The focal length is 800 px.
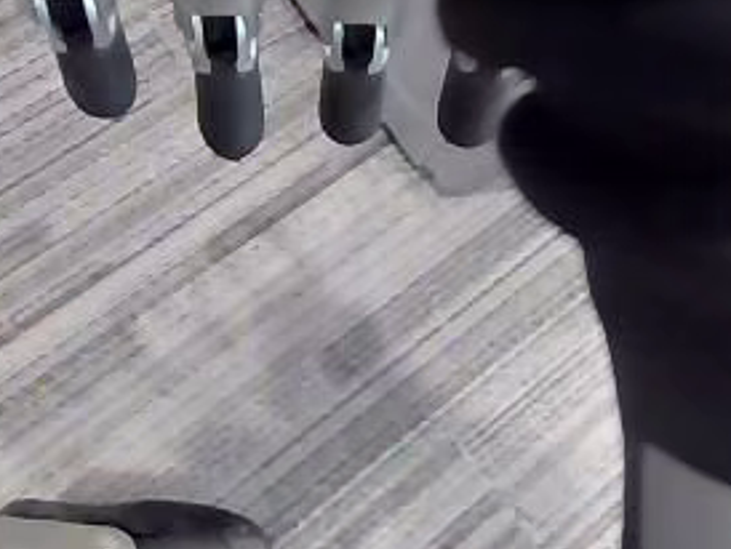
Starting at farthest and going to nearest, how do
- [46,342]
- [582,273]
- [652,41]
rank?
[582,273] > [46,342] > [652,41]

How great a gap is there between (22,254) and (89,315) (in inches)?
2.60

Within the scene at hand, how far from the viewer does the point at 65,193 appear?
587mm

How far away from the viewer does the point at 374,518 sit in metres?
0.632

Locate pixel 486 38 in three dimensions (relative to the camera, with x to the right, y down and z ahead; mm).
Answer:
(11, -22, 74)

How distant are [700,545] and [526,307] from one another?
0.593 meters

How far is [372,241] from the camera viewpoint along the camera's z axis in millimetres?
643

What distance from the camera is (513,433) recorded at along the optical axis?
0.663 metres

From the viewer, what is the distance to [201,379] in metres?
0.606

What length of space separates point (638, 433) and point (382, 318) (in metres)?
0.553

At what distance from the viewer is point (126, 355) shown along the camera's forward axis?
594 mm

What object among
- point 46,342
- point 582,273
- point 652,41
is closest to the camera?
point 652,41

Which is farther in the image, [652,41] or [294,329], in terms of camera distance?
[294,329]

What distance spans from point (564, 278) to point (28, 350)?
42.7 cm

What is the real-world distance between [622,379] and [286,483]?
55.6 centimetres

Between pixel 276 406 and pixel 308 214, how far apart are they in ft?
0.494

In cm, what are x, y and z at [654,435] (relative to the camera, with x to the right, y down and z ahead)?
(3.0, 1.7, 8.6)

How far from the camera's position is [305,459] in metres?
0.621

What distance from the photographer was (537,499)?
0.665 meters

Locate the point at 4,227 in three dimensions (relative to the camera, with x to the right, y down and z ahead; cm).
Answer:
(-26.5, -3.4, 57.6)

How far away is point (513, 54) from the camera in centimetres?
7.3

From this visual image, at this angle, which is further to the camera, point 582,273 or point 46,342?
point 582,273

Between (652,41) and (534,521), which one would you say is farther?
(534,521)
